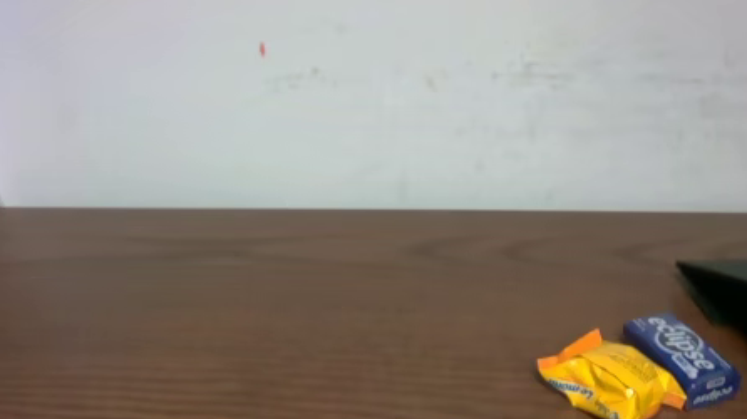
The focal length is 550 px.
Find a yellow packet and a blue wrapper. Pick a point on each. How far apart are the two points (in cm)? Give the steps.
Yellow packet: at (607, 377), depth ≈ 33.2 cm
Blue wrapper: at (662, 337), depth ≈ 36.8 cm
Offset in the image plane ≈ 5.2 cm
Depth offset = 36.8 - 33.2 = 3.6 cm
Total distance = √(offset in the image plane² + depth offset²) = √(5.2² + 3.6²) = 6.3 cm
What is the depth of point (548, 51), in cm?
53.0
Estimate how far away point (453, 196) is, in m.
0.61
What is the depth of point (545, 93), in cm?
55.1
